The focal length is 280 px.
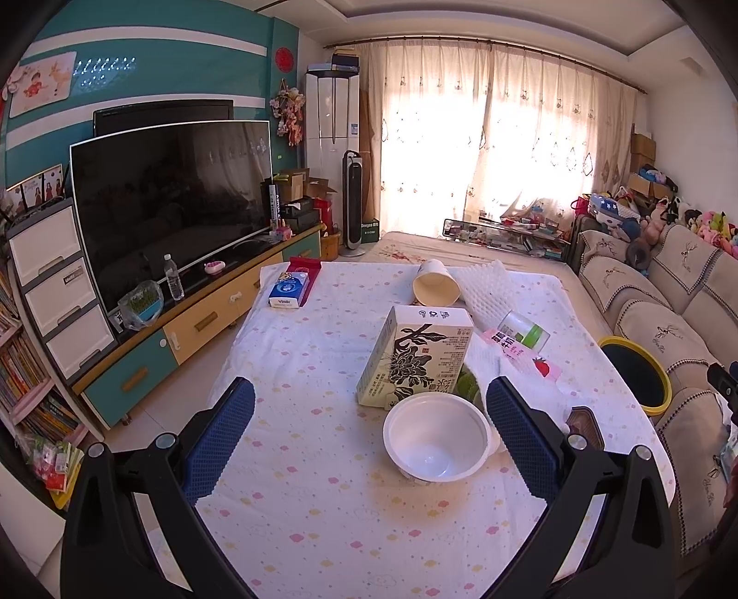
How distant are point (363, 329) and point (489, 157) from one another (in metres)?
2.752

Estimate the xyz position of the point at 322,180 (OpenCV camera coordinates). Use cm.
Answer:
(-38.7, -108.5, 232.0)

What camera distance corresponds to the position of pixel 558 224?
232.0cm

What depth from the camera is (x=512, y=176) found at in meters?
2.378

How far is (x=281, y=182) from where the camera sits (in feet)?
6.351

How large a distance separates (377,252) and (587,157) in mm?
2422

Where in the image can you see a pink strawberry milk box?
[521, 352]

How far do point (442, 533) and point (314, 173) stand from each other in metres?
2.701

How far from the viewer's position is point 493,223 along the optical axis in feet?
8.253

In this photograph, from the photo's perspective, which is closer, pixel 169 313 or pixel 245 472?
pixel 245 472

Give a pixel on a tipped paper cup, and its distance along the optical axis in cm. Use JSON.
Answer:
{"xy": [435, 286], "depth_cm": 46.0}

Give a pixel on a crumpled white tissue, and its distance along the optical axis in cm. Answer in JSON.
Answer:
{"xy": [489, 360], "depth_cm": 28.2}

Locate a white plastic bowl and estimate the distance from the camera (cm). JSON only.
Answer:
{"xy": [435, 445], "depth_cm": 25.8}

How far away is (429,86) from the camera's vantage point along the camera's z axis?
2.176 m

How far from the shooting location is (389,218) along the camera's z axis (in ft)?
9.807

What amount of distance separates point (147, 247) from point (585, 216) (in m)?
3.230

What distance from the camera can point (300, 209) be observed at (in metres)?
2.096

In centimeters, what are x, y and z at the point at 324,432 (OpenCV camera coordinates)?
(-4.3, 13.5, 27.3)

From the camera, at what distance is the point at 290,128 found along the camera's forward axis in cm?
203.9

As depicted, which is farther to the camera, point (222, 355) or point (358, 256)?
point (358, 256)

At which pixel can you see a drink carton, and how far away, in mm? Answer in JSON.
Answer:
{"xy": [417, 355], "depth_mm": 256}

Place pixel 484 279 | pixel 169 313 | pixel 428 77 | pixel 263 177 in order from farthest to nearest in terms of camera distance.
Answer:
pixel 428 77 > pixel 263 177 > pixel 169 313 > pixel 484 279
